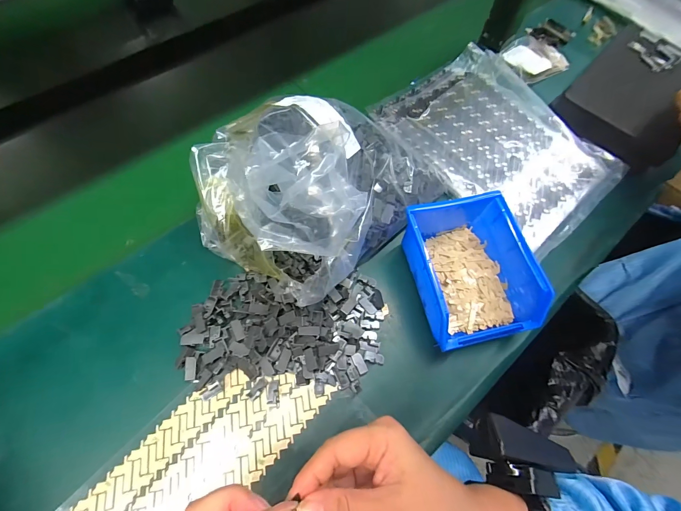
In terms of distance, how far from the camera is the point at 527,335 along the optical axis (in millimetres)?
328

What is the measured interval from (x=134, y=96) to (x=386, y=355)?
585 millimetres

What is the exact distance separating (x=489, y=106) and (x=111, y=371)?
22.61 inches

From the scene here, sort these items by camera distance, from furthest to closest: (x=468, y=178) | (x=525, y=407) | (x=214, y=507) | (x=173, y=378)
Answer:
(x=525, y=407), (x=468, y=178), (x=173, y=378), (x=214, y=507)

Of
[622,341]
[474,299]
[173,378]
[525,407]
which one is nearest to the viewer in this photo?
[173,378]

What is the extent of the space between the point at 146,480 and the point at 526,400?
0.483 meters

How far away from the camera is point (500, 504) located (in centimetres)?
20.3

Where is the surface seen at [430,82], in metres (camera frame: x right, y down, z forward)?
(0.140, -0.267, 0.482)

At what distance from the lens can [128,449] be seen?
281 mm

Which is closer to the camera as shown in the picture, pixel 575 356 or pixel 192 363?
pixel 192 363

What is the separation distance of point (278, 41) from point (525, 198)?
1.851 feet

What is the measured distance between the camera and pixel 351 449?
19.2cm

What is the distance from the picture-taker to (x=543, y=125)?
1.440 ft

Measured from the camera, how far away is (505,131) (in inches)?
17.36

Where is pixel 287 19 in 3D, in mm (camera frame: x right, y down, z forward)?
(-106, -470, 621)

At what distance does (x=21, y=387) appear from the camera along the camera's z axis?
0.296 meters

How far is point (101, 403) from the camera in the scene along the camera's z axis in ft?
0.961

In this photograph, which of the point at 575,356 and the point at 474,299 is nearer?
the point at 474,299

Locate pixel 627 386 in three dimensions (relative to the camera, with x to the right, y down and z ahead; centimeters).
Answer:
(47.5, 21.8, 51.8)

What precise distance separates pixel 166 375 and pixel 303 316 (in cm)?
14.2

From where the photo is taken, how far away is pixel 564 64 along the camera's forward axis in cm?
51.6

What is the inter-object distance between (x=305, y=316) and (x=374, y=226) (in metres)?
0.120
